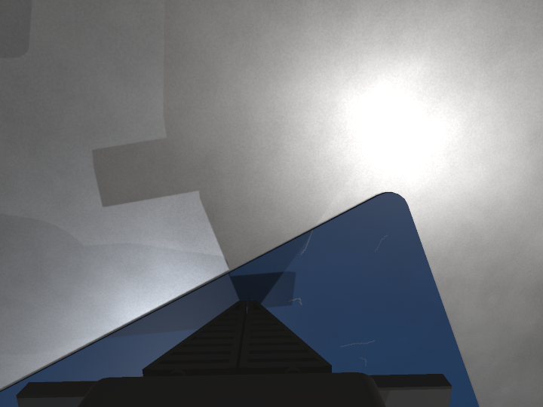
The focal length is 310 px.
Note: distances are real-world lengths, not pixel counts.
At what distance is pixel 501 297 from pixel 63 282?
0.746 ft

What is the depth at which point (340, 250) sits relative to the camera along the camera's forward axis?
149 millimetres

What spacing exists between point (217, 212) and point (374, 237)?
0.249ft

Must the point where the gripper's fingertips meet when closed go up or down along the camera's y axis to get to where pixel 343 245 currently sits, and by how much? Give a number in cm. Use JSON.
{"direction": "up", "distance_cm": 3.3}

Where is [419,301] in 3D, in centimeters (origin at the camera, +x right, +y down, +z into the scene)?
(8.0, 5.3, 16.6)

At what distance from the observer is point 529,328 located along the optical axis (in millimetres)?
187

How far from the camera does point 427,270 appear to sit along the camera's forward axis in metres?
0.16

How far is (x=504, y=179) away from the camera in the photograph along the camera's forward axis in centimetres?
14.9

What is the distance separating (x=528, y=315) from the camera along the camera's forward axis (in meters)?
0.18

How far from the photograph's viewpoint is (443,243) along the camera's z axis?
15.7 centimetres

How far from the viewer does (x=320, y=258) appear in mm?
149

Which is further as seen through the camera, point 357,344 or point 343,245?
point 357,344

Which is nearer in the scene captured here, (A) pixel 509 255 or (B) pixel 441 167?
(B) pixel 441 167

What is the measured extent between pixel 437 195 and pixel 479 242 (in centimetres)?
4.0

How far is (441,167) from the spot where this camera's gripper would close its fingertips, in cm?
11.4

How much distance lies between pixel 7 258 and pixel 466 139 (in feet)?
0.68

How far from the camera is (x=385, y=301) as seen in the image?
163mm

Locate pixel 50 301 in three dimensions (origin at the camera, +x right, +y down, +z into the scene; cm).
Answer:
(-10.0, 4.4, 13.8)

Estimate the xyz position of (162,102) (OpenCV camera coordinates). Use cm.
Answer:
(-4.2, -3.8, 11.7)

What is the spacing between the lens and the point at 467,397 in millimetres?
199

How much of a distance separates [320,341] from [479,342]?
3.96 inches

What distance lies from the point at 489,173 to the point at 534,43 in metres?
0.06

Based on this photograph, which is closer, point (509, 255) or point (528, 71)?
point (528, 71)

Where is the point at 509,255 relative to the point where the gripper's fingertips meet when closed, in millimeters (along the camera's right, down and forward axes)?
(139, -25, 18)
